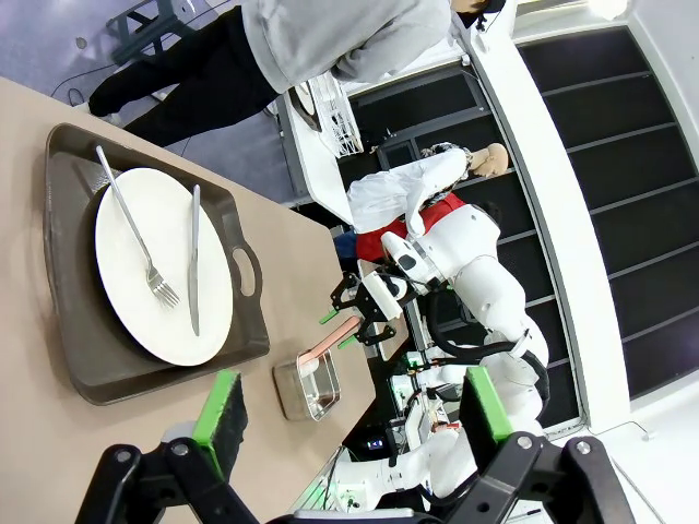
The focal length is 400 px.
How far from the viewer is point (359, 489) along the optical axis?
1.038 meters

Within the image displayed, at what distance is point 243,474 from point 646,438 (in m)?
4.210

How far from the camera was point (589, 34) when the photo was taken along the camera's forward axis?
398.5 centimetres

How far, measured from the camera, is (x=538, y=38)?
4211mm

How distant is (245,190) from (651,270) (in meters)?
4.726

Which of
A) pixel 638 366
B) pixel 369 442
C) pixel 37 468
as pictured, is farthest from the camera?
pixel 638 366

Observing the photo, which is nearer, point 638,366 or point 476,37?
point 638,366

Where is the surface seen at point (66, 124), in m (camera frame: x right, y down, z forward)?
(-0.291, -0.147, 0.316)

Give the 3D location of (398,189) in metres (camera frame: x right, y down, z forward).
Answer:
(0.253, -0.403, 2.002)

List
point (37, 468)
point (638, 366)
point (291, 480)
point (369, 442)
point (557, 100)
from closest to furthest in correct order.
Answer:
1. point (37, 468)
2. point (291, 480)
3. point (369, 442)
4. point (638, 366)
5. point (557, 100)

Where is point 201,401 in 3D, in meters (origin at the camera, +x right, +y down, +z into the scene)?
(-0.188, 0.170, 0.465)

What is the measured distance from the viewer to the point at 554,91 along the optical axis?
414.3 centimetres

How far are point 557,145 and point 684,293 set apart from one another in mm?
2391

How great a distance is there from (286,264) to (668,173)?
16.515ft

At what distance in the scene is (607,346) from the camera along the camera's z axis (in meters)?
3.752

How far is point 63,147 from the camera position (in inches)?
13.19

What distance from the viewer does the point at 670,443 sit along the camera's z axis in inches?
101.49

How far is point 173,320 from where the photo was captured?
442 mm

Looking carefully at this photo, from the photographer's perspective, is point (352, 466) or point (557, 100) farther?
point (557, 100)

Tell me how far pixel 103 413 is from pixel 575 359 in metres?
4.819

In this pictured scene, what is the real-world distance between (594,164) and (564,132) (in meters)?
0.530

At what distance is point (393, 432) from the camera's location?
2.252m

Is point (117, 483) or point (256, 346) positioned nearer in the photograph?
point (117, 483)
